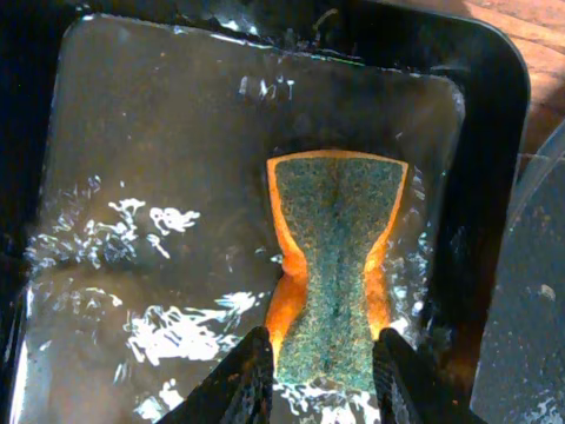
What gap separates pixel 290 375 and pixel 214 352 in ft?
0.152

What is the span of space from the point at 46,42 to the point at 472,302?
19.3 cm

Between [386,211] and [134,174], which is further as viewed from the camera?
[134,174]

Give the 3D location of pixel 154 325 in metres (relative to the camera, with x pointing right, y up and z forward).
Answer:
(-0.054, -0.048, 0.169)

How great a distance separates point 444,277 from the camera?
156 millimetres

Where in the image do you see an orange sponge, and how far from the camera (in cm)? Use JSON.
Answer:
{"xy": [338, 249], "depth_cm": 13.3}

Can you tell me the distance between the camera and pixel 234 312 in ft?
0.549

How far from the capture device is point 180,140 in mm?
164

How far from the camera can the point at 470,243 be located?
5.66 inches

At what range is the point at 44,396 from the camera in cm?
17.3

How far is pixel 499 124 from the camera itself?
133 mm

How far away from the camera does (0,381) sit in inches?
6.67

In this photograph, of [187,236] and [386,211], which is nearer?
[386,211]

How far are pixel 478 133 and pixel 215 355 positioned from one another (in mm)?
144

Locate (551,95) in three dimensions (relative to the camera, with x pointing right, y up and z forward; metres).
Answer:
(0.121, 0.052, 0.159)

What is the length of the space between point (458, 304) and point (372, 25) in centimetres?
11.2

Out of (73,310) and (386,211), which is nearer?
(386,211)

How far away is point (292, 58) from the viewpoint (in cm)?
16.0
